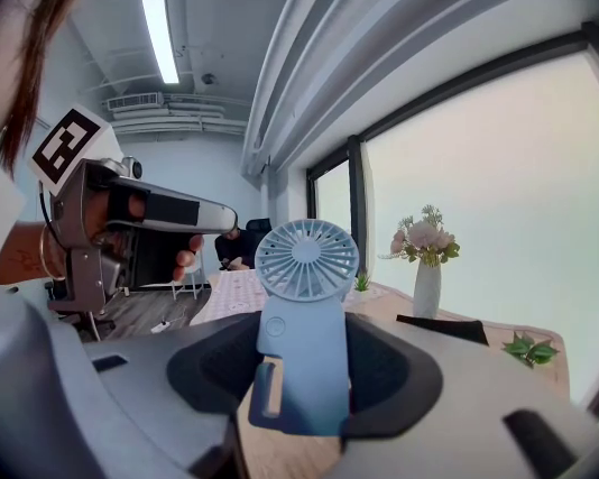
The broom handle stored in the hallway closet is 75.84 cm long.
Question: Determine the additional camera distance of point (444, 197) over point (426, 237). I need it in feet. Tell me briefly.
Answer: Just about 1.3 feet.

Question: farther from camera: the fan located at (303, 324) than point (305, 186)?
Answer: no

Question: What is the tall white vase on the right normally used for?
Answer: Holding flowers

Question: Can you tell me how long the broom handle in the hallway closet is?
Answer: The broom handle is 75.84 cm long.

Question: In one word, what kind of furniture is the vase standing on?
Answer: Table

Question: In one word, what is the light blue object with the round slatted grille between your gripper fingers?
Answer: Fan

